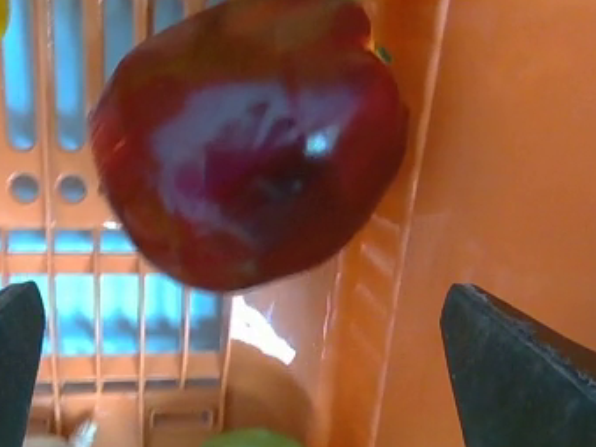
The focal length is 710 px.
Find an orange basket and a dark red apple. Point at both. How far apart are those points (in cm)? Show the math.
Orange basket: pixel (588, 36), depth ≈ 14.6 cm
Dark red apple: pixel (248, 129), depth ≈ 16.2 cm
Offset across the image ≈ 7.2 cm
Depth offset = 16.2 - 14.6 = 1.6 cm
Distance = √(offset across the image² + depth offset²) = √(7.2² + 1.6²) = 7.4 cm
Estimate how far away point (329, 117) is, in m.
0.164
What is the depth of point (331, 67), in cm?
16.3
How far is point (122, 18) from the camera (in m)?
0.216
